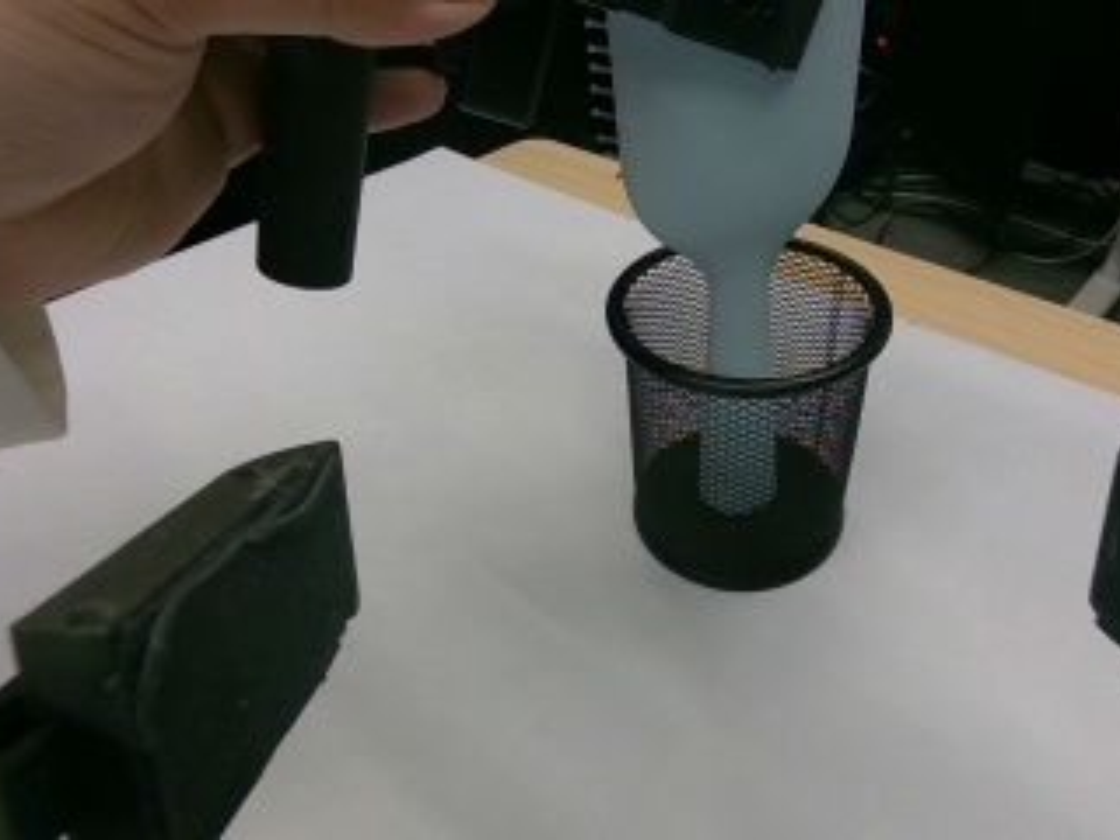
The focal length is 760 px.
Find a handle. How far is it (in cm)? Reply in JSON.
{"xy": [316, 71], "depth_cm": 17.4}
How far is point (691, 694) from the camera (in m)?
0.247
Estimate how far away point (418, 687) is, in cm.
25.2
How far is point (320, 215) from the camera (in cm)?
19.1
